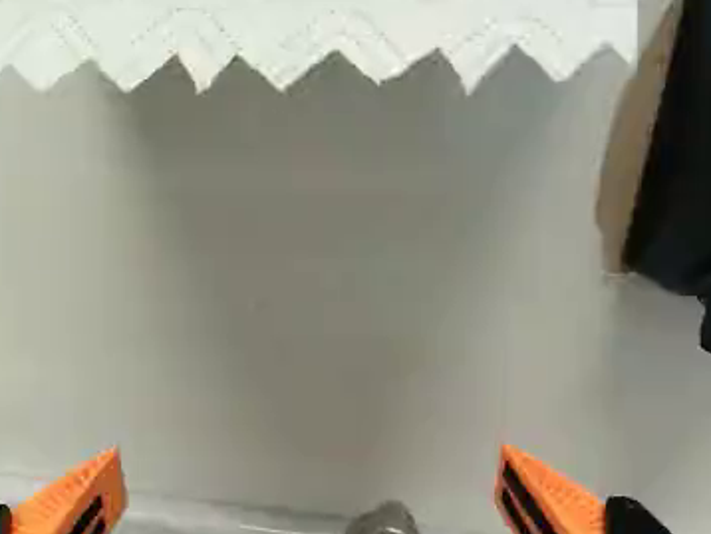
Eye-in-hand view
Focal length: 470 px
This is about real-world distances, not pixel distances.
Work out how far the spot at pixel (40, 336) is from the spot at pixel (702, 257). About 47.1 centimeters
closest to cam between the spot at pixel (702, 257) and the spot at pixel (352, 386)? The spot at pixel (702, 257)
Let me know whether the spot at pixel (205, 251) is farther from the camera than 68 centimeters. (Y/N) N
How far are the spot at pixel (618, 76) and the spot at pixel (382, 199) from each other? About 14.5 centimeters
